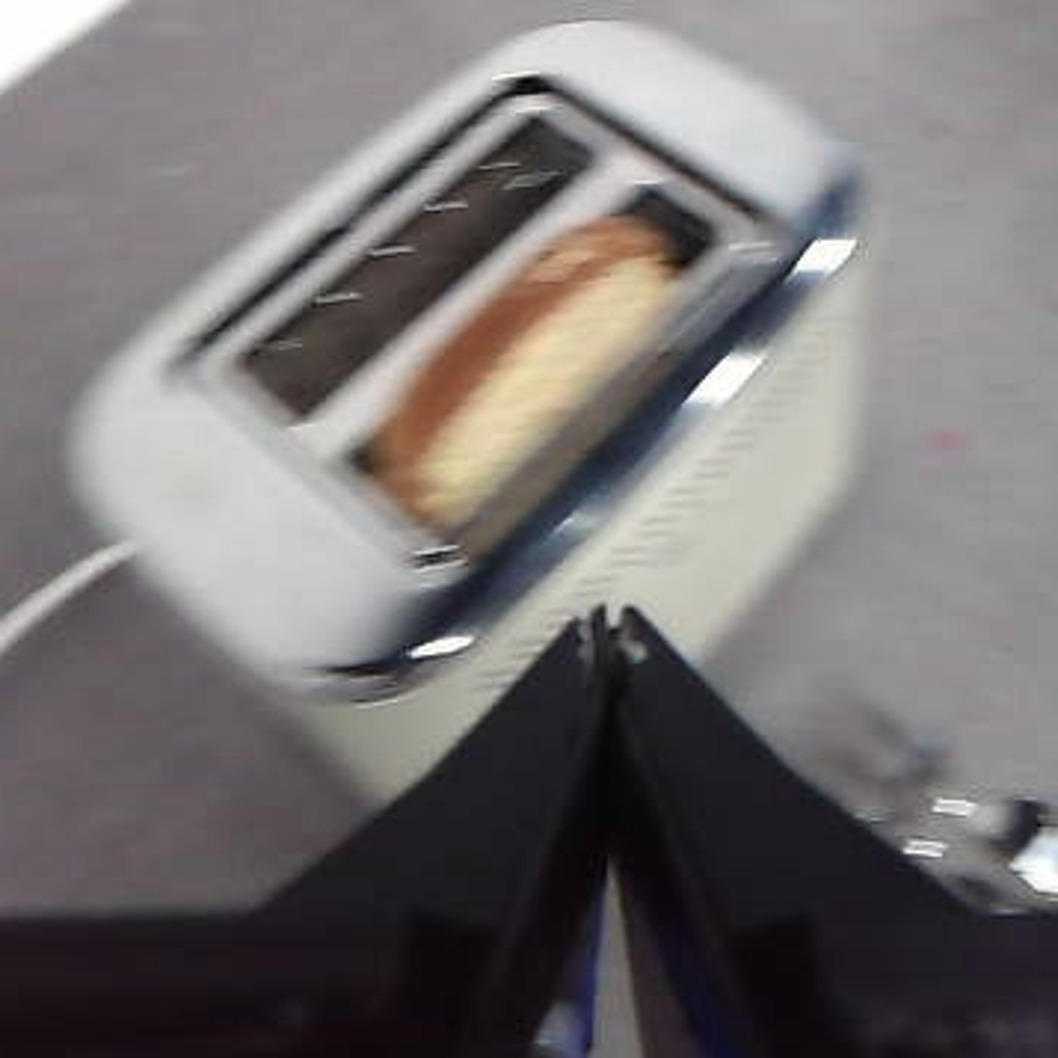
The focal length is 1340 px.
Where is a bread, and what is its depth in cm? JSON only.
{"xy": [576, 312], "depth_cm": 37.7}
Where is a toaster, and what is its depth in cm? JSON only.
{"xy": [380, 573], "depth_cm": 37.3}
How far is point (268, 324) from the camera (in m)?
0.430
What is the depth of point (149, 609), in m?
0.580
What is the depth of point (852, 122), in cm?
69.0
